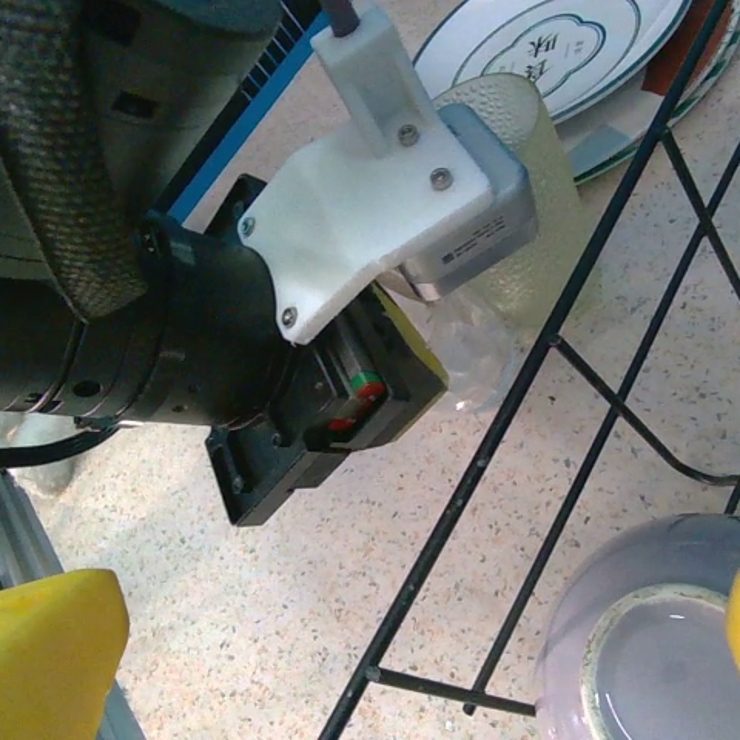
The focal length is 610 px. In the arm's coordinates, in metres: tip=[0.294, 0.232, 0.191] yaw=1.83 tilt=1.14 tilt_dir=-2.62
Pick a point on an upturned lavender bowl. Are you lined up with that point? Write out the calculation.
Upturned lavender bowl: pixel (660, 649)
Where the gripper would land if lowered vertically: (595, 678)
Offset right in the picture: about 0.018 m
Offset up in the picture: about 0.005 m
Picture right, in the arm's axes = (cos(yaw), sin(yaw)) = (cos(1.83), sin(1.83)) = (-0.256, 0.967)
Picture up, in the arm's axes = (-sin(yaw), cos(yaw)) = (-0.967, -0.256)
Move = offset right * picture right + offset up * picture up = 0.018 * (-0.256, 0.967) + 0.005 * (-0.967, -0.256) = (-0.009, 0.016) m
Goal = tip + move = (0.294, 0.232) + (-0.009, 0.016) = (0.285, 0.248) m
Distance to move = sqrt((-0.009)^2 + 0.016^2) = 0.018 m
Lined up (within 0.02 m)? 0.018 < 0.02, so yes
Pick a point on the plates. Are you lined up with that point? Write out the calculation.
Plates: pixel (552, 47)
Where the gripper would land if lowered vertically: (595, 678)
Offset right in the picture: about 0.024 m (measured parallel to the ground, though from here the point appears left of the landing spot)
Offset up in the picture: about 0.391 m
Picture right, in the arm's axes = (cos(yaw), sin(yaw)) = (cos(1.83), sin(1.83)) = (-0.256, 0.967)
Picture up, in the arm's axes = (-sin(yaw), cos(yaw)) = (-0.967, -0.256)
Move = offset right * picture right + offset up * picture up = 0.024 * (-0.256, 0.967) + 0.391 * (-0.967, -0.256) = (-0.384, -0.077) m
Goal = tip + move = (0.294, 0.232) + (-0.384, -0.077) = (-0.090, 0.155) m
Distance to move = sqrt((-0.384)^2 + (-0.077)^2) = 0.392 m
Lined up (within 0.02 m)? 0.392 >= 0.02, so no
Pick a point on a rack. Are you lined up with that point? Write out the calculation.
Rack: pixel (618, 404)
Where the gripper would land if lowered vertically: (595, 678)
Offset right in the picture: about 0.018 m
Offset up in the picture: about 0.087 m
Picture right, in the arm's axes = (cos(yaw), sin(yaw)) = (cos(1.83), sin(1.83)) = (-0.256, 0.967)
Picture up, in the arm's axes = (-sin(yaw), cos(yaw)) = (-0.967, -0.256)
Move = offset right * picture right + offset up * picture up = 0.018 * (-0.256, 0.967) + 0.087 * (-0.967, -0.256) = (-0.089, -0.005) m
Goal = tip + move = (0.294, 0.232) + (-0.089, -0.005) = (0.205, 0.227) m
Distance to move = sqrt((-0.089)^2 + (-0.005)^2) = 0.089 m
Lined up (within 0.02 m)? 0.089 >= 0.02, so no
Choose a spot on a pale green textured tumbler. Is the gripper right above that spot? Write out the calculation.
Pale green textured tumbler: pixel (544, 171)
Where the gripper would land if lowered vertically: (595, 678)
Offset right in the picture: about 0.014 m (measured parallel to the ground, though from here the point appears left of the landing spot)
Offset up in the picture: about 0.189 m
Picture right, in the arm's axes = (cos(yaw), sin(yaw)) = (cos(1.83), sin(1.83)) = (-0.256, 0.967)
Picture up, in the arm's axes = (-sin(yaw), cos(yaw)) = (-0.967, -0.256)
Move = offset right * picture right + offset up * picture up = 0.014 * (-0.256, 0.967) + 0.189 * (-0.967, -0.256) = (-0.186, -0.035) m
Goal = tip + move = (0.294, 0.232) + (-0.186, -0.035) = (0.108, 0.197) m
Distance to move = sqrt((-0.186)^2 + (-0.035)^2) = 0.189 m
Lined up (within 0.02 m)? 0.189 >= 0.02, so no
